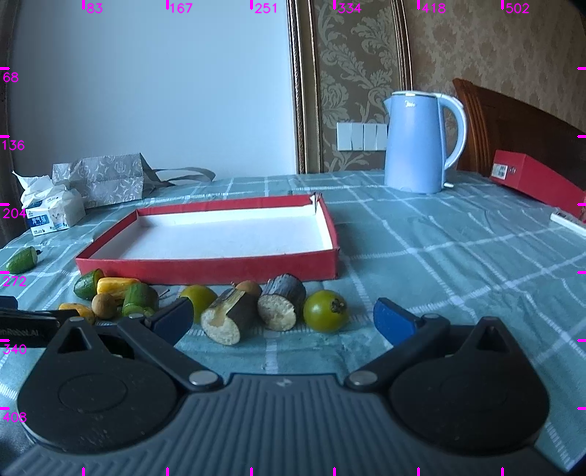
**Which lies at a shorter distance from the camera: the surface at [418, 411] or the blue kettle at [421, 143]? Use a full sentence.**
In the comparison between the surface at [418, 411] and the blue kettle at [421, 143], the closer to the camera is the surface at [418, 411].

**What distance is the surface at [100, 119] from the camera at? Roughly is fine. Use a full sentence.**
The surface at [100, 119] sits 75 cm from the camera.

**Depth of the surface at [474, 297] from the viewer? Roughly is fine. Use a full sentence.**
The depth at the surface at [474, 297] is 22 cm.

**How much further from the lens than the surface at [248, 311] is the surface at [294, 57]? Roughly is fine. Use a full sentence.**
The difference in camera distance, the surface at [294, 57] minus the surface at [248, 311], is 49 cm.

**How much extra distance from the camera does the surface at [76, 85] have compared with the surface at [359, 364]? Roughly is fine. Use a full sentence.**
Subtracting the depth of the surface at [359, 364] from that of the surface at [76, 85] gives 51 cm.

